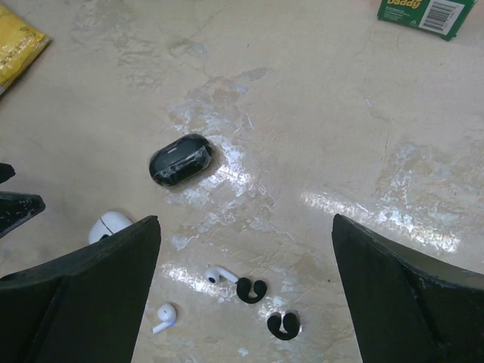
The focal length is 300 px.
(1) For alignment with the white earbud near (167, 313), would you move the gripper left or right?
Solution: left
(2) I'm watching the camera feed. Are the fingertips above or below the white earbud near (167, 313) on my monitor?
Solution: above
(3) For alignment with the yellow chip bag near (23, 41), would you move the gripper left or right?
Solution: left
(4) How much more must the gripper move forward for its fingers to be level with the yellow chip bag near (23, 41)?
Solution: 29.6 cm
